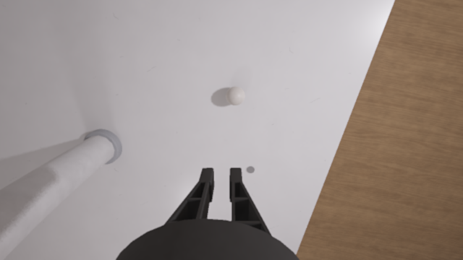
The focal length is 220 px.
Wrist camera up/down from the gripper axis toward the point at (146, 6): Up
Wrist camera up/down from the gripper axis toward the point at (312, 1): Up
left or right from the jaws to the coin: Right
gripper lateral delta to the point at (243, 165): Right by 0.035 metres
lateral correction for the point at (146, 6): Left by 0.168 metres
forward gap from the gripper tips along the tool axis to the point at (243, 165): 0.343 metres
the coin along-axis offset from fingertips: 0.341 metres
